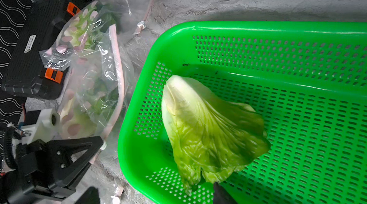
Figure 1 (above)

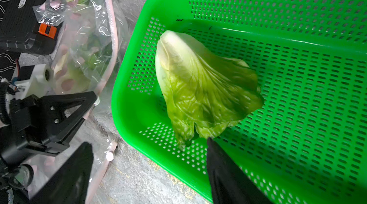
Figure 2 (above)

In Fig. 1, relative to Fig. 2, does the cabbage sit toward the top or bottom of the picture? Bottom.
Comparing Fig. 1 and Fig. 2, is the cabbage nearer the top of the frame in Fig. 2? Yes.
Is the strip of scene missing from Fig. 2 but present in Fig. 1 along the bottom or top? Top.
